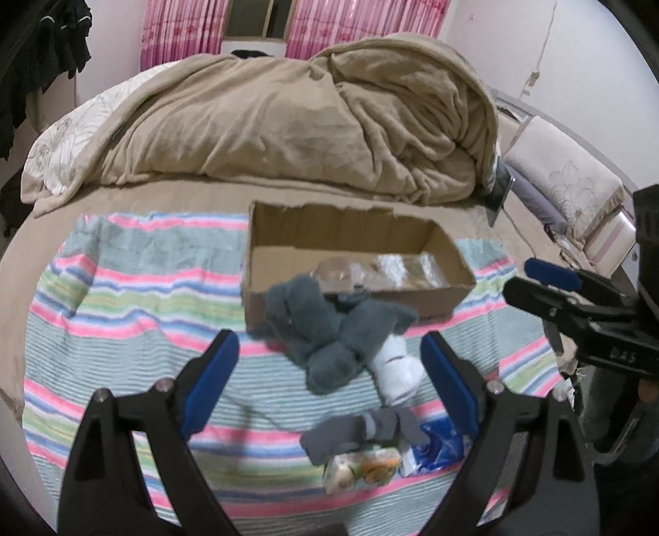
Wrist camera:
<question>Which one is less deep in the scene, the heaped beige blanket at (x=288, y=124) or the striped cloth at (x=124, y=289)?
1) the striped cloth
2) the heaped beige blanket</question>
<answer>1)</answer>
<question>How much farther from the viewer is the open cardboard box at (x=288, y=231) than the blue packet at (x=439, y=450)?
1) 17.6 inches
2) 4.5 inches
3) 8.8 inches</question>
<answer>2)</answer>
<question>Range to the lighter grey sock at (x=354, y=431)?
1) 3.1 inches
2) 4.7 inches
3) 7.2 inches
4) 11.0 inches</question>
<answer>3)</answer>
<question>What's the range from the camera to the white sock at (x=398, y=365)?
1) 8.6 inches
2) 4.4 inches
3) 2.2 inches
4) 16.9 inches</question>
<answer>1)</answer>
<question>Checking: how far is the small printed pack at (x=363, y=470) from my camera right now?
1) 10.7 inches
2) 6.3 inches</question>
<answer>2)</answer>
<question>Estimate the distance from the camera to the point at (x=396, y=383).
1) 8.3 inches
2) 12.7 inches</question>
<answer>1)</answer>
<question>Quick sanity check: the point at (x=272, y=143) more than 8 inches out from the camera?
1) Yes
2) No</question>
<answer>1)</answer>
